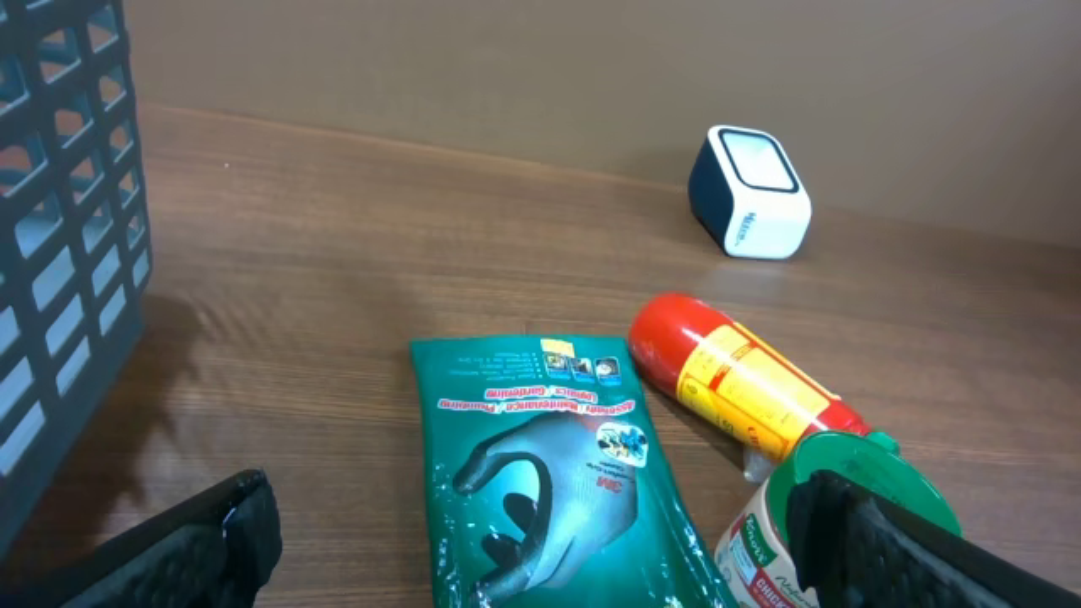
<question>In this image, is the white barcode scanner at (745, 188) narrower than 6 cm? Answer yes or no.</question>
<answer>no</answer>
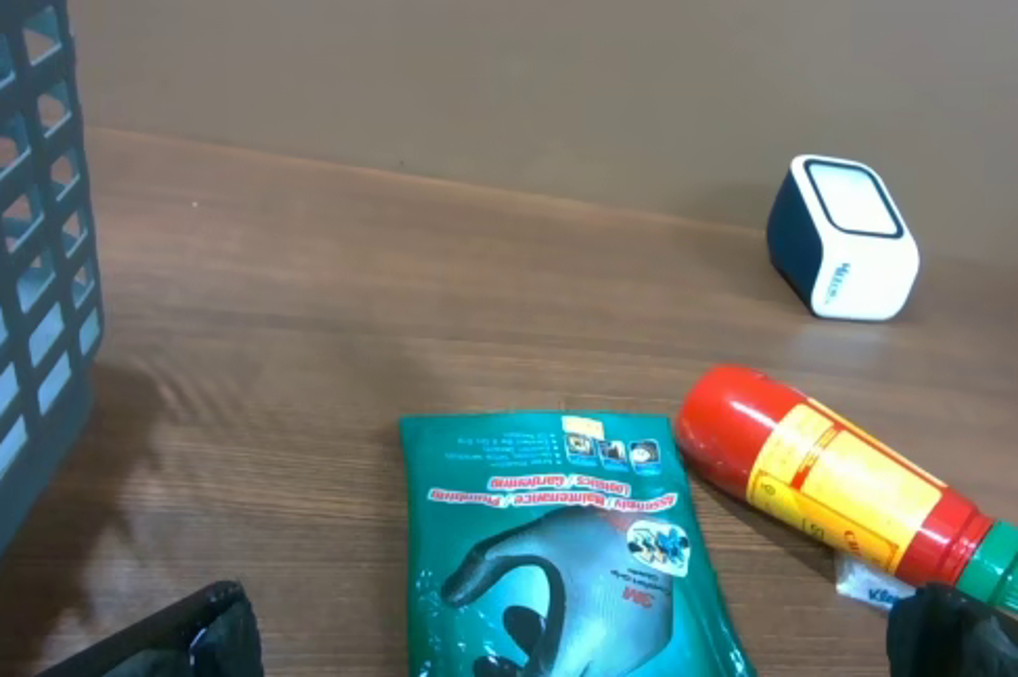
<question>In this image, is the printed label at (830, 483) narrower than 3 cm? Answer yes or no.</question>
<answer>no</answer>
